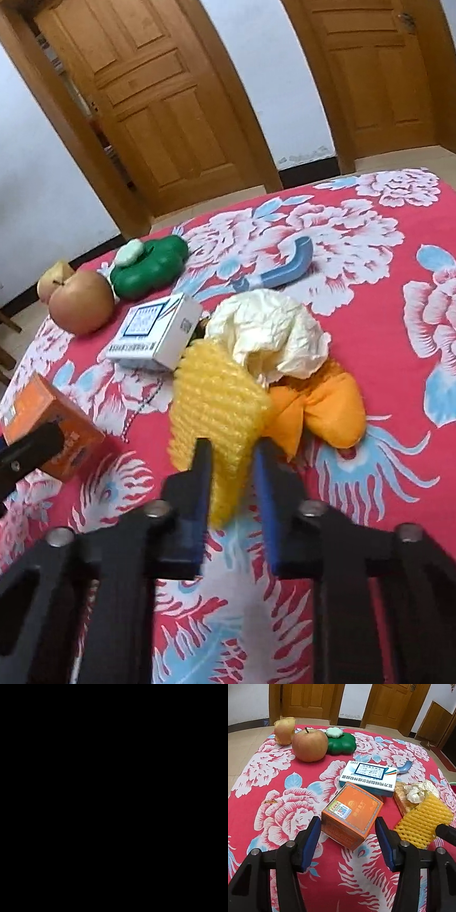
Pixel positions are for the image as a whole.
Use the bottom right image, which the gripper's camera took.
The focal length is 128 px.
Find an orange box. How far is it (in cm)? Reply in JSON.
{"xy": [351, 815], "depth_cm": 10.6}
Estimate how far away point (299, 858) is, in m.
0.066
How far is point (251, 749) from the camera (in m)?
1.027
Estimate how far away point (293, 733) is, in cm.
25.0
